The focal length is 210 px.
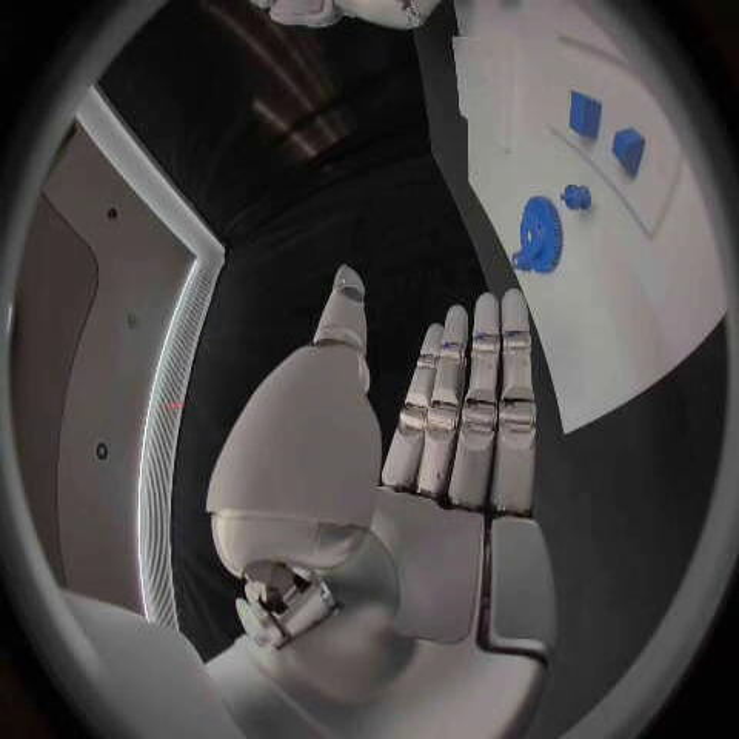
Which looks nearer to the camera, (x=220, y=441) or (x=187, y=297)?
(x=220, y=441)

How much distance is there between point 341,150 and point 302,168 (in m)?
0.258

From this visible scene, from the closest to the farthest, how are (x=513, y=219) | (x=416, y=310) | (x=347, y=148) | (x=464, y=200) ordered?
1. (x=513, y=219)
2. (x=464, y=200)
3. (x=416, y=310)
4. (x=347, y=148)

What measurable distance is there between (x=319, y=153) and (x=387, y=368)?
43.28 inches

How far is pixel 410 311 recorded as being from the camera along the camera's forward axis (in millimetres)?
718

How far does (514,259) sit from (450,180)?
410mm

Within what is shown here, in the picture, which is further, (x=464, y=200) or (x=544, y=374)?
(x=464, y=200)

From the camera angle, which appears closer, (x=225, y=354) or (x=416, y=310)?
(x=416, y=310)

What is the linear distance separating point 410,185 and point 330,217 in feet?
1.490

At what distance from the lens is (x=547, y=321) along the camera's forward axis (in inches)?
6.61

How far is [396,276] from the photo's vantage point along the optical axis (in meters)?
0.778

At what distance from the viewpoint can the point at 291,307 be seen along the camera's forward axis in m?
0.906

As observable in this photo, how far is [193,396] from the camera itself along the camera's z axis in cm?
100.0

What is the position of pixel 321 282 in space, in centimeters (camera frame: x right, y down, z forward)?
(-22.9, -31.3, 89.3)

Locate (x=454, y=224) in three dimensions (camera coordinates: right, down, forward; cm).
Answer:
(35.5, -49.6, 76.5)

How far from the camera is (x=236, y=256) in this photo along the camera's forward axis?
1.292m

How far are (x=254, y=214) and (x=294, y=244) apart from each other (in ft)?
1.769

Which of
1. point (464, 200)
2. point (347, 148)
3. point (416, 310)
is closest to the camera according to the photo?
point (464, 200)

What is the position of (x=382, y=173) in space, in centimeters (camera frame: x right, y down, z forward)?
(6.4, -92.1, 101.6)

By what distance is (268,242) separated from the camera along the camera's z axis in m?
1.170

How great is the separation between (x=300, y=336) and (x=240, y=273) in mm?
785

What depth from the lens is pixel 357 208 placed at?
0.975m

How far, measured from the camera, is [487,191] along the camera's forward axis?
0.835 ft
